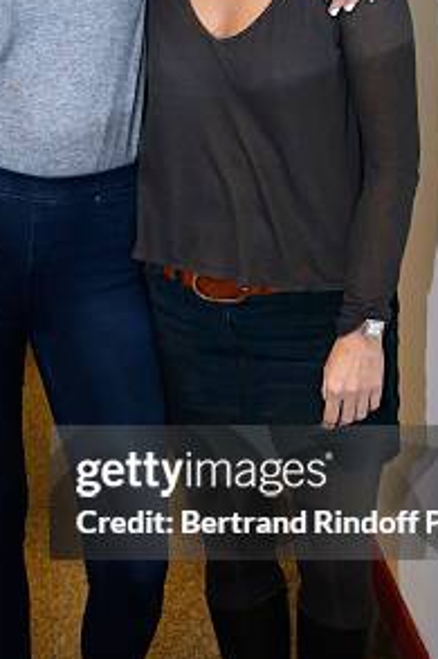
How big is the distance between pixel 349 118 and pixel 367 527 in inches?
26.0

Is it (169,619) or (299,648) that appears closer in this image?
(299,648)

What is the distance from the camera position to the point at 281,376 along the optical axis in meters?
2.03

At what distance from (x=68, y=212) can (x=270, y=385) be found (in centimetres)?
38

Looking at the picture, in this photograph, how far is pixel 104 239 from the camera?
2.02 m

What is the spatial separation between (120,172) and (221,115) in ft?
0.60

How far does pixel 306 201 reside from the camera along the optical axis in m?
1.94

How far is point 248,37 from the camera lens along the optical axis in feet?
6.18

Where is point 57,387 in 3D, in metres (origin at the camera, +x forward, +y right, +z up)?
(2.10, -0.24, -0.09)

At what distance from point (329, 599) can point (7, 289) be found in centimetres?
70

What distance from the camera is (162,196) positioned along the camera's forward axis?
1.99 meters

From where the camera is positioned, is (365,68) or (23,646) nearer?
(365,68)

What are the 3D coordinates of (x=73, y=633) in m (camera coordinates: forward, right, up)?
(2.98, -0.30, -0.63)

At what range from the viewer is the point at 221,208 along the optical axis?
1.97 meters

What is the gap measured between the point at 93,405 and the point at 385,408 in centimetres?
43

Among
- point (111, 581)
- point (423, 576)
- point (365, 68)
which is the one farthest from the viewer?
point (423, 576)

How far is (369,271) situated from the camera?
191cm

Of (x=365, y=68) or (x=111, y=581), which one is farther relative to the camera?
(x=111, y=581)

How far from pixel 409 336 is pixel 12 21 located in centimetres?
123

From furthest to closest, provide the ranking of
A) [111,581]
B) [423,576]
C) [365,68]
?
[423,576]
[111,581]
[365,68]

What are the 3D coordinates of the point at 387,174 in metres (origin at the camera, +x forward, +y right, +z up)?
(1.88, 0.22, 0.21)

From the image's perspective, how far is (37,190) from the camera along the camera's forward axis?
1948 mm

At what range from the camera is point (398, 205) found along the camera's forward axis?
1.89 metres
